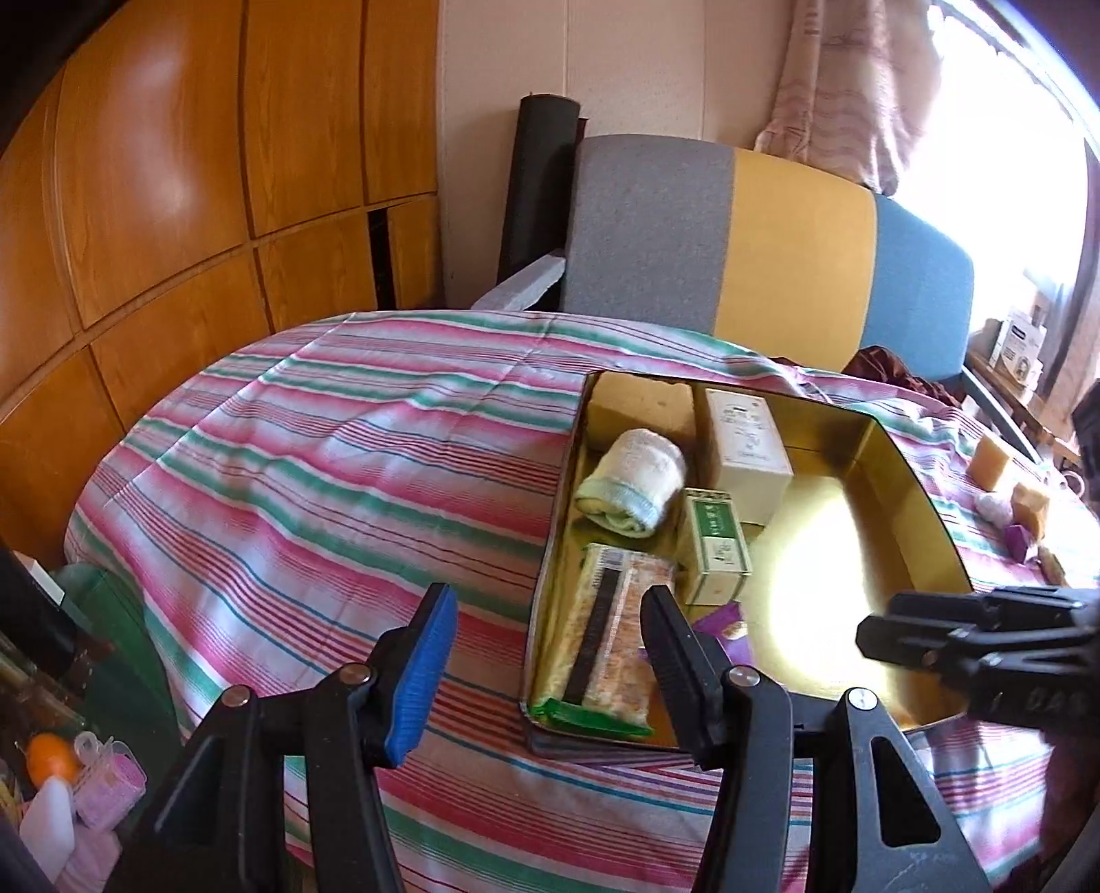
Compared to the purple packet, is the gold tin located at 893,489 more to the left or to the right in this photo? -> right
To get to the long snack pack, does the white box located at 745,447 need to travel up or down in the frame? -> down
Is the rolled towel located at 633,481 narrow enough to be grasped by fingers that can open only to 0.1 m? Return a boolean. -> True
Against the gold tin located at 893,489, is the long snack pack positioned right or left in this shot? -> left
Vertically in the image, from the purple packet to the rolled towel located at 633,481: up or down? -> up
